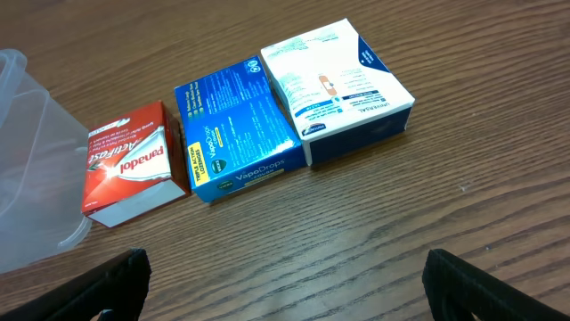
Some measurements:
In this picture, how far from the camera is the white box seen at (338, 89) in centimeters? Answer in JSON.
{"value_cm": 20.4}
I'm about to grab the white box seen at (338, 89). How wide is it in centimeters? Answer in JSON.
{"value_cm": 7.8}
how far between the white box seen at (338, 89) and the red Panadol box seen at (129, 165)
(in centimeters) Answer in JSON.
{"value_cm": 16.7}
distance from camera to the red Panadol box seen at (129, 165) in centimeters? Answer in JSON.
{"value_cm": 22.1}
